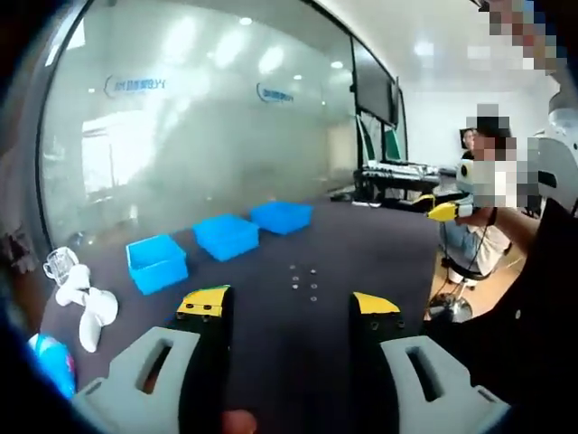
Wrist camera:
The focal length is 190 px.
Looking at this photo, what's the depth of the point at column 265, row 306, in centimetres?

It's roughly 25.5 centimetres from the lens.

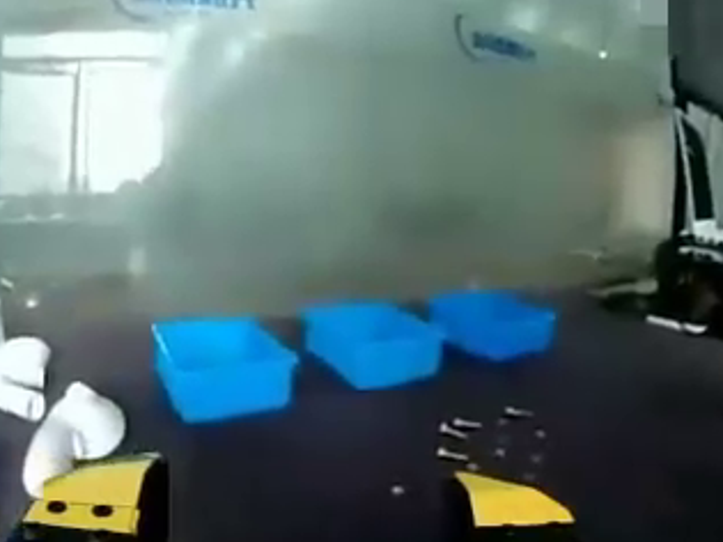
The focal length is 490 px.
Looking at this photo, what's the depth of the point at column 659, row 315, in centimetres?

It's roughly 82.5 centimetres from the lens.

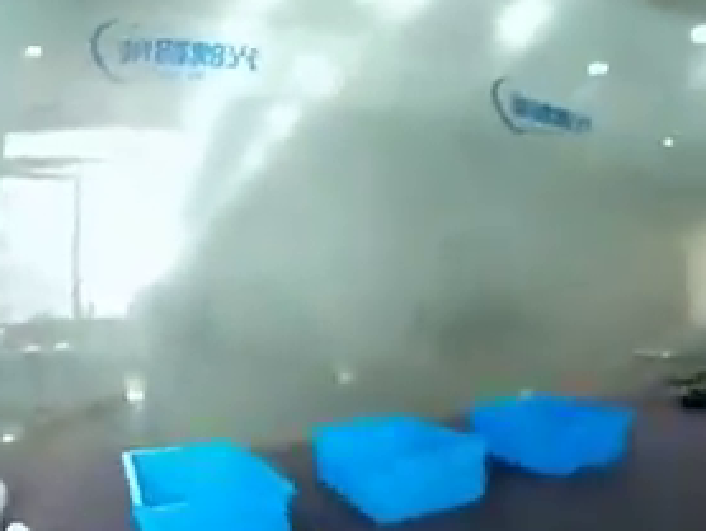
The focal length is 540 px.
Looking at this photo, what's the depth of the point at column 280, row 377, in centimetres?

It's roughly 72.2 centimetres from the lens.

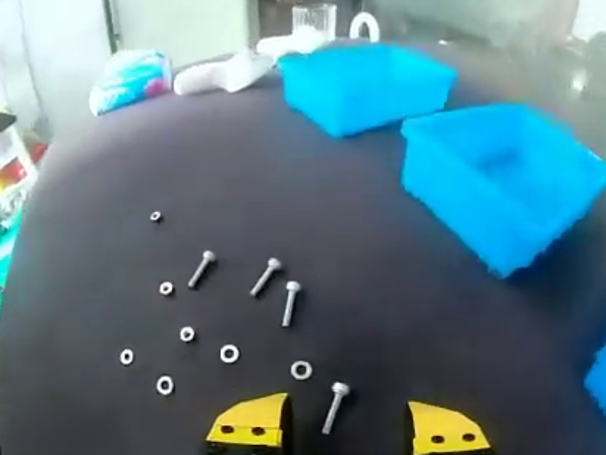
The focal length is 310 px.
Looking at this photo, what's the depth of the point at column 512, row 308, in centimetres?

It's roughly 14.8 centimetres from the lens.

